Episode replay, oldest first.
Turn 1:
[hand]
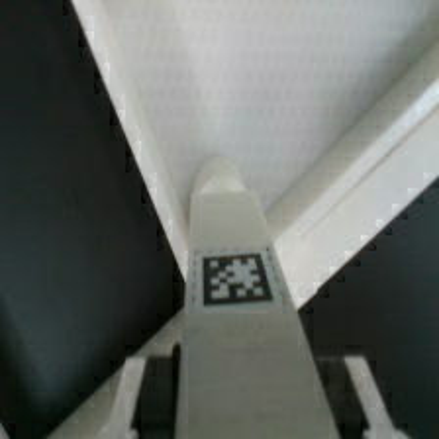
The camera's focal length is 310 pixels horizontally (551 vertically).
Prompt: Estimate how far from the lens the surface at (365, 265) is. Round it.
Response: 21 centimetres.

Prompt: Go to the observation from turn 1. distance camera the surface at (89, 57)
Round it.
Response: 17 centimetres.

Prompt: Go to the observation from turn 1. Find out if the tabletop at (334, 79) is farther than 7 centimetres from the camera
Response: Yes.

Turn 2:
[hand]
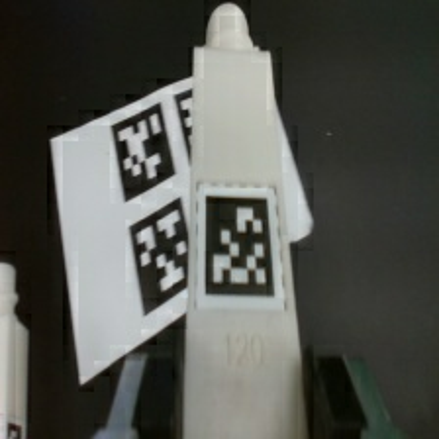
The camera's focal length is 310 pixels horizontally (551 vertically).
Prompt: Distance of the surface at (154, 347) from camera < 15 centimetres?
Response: No.

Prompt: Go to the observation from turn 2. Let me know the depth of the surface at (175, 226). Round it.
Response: 27 centimetres.

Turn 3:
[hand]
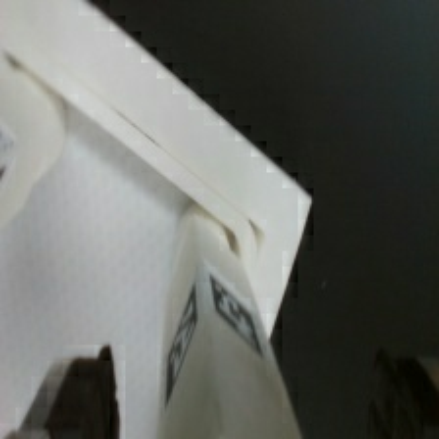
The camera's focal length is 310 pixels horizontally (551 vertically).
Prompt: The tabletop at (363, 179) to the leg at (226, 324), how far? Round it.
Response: 14 centimetres.

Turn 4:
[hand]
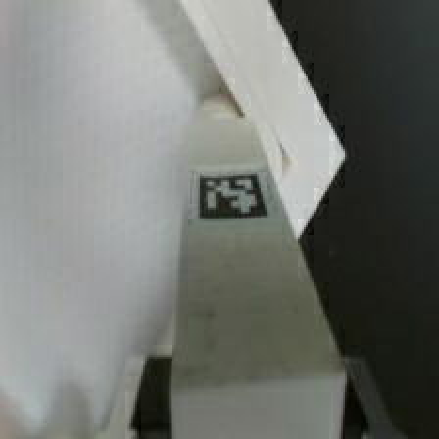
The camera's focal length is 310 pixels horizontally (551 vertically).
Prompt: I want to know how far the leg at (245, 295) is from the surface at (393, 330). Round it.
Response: 19 centimetres.

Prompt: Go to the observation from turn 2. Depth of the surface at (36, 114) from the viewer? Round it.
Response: 29 centimetres.

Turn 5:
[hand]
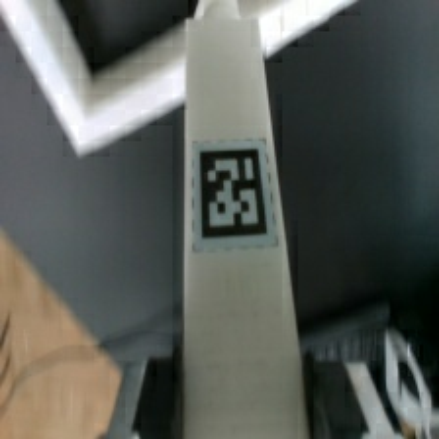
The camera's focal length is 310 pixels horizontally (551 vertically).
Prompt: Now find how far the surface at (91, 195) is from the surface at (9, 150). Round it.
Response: 8 centimetres.

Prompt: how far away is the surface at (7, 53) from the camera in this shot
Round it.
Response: 26 centimetres.

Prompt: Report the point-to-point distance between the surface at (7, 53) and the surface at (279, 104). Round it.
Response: 25 centimetres.

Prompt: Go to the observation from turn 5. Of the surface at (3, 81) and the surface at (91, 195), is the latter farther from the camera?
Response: Yes.

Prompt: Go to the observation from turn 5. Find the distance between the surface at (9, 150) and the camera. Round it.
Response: 31 centimetres.

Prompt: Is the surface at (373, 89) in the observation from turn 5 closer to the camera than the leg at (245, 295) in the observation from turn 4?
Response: No.

